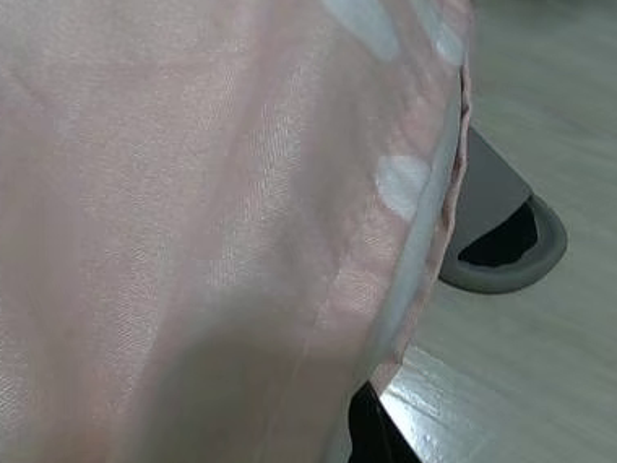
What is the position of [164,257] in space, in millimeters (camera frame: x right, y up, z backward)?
(-18, -3, -81)

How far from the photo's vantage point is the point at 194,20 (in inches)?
3.99

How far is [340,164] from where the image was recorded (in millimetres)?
81

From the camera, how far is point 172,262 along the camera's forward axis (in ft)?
0.263

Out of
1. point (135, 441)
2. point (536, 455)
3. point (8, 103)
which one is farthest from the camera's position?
point (536, 455)

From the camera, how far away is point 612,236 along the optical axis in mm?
595

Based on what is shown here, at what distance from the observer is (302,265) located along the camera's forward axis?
2.84 inches

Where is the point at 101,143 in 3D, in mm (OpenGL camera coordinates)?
(-29, 12, -90)

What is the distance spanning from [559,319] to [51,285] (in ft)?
1.763

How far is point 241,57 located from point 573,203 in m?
0.569

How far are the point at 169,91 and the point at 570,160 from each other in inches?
23.67

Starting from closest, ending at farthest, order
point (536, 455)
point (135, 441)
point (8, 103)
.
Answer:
point (135, 441), point (8, 103), point (536, 455)

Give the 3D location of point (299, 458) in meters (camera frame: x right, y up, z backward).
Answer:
(-0.001, -0.023, -0.065)

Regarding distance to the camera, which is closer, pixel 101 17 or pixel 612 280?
pixel 101 17

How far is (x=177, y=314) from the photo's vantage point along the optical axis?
6.9cm

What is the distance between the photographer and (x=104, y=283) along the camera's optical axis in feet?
0.260

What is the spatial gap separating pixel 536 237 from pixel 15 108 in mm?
535

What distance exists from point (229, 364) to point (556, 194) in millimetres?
596

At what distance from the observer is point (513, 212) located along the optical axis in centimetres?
56.8

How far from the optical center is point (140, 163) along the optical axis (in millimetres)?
88

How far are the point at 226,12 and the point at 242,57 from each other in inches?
0.45

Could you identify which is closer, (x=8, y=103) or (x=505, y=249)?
(x=8, y=103)

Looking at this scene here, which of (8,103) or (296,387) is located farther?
(8,103)
